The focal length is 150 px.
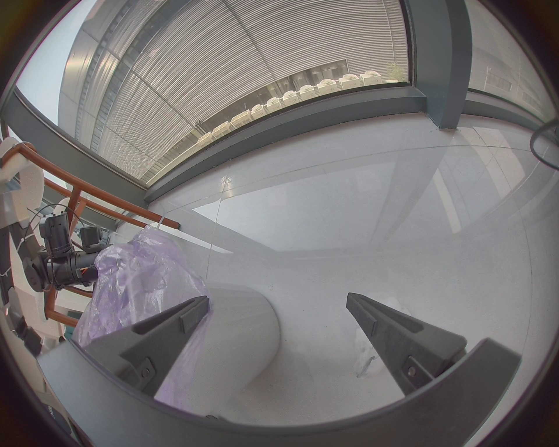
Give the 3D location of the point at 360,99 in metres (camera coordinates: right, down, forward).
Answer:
(0.217, -0.332, 0.295)

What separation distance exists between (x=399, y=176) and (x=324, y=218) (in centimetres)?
17.4

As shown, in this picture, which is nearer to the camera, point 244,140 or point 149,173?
point 244,140

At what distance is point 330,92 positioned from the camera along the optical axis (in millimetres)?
331

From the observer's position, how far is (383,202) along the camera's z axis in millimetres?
237

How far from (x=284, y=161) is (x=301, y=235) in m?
0.209

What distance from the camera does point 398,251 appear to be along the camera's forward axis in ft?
0.660

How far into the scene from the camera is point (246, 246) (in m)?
0.339

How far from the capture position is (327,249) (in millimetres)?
258

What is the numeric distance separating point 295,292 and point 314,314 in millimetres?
52

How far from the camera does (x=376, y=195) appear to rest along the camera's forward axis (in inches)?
9.72

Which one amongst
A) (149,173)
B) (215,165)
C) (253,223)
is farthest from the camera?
(149,173)

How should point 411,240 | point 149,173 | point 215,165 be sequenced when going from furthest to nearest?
1. point 149,173
2. point 215,165
3. point 411,240

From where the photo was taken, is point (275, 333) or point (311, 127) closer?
point (275, 333)

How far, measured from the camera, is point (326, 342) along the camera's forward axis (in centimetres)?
20.3

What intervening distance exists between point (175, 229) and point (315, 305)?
1.745ft

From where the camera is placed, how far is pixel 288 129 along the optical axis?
0.391 metres

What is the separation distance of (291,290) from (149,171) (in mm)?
1093

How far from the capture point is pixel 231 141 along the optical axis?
47.8cm

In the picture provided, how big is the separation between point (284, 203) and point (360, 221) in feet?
0.534

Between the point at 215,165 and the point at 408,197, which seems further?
the point at 215,165

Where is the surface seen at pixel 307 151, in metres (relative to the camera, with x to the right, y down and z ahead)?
(0.074, -0.184, 0.355)

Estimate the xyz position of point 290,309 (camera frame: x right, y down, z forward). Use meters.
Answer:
(0.022, 0.152, 0.250)
